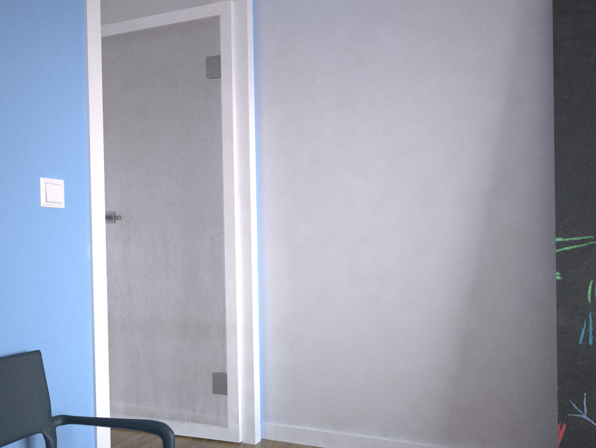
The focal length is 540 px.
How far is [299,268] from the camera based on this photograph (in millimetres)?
2493

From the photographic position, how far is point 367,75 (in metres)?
2.39

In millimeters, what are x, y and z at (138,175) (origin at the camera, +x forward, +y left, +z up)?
(2713, 805, 241)

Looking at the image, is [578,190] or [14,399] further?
[578,190]

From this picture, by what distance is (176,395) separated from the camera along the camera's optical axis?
2.60 meters

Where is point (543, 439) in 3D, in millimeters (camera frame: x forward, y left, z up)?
(2046, -957, -841)

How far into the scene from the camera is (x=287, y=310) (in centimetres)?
251

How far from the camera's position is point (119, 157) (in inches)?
108

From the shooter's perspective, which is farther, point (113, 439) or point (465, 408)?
point (113, 439)

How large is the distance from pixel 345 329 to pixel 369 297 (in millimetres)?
185

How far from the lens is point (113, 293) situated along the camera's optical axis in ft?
9.01

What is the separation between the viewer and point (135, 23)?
2728 millimetres

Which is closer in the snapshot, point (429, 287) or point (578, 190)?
point (578, 190)

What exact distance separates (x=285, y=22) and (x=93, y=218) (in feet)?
4.70

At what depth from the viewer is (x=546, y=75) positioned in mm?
2093

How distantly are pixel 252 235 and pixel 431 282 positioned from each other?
84cm

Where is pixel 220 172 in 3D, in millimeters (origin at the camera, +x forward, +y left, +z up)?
(2552, 368, 244)

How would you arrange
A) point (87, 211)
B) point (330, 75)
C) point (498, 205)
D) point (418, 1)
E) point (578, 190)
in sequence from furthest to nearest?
point (330, 75), point (418, 1), point (498, 205), point (578, 190), point (87, 211)

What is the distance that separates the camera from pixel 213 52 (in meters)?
2.58

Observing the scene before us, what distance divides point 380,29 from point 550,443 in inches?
72.0

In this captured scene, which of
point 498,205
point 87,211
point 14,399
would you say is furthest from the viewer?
point 498,205

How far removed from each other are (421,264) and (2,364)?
1.59m

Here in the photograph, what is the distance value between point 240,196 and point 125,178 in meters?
0.65
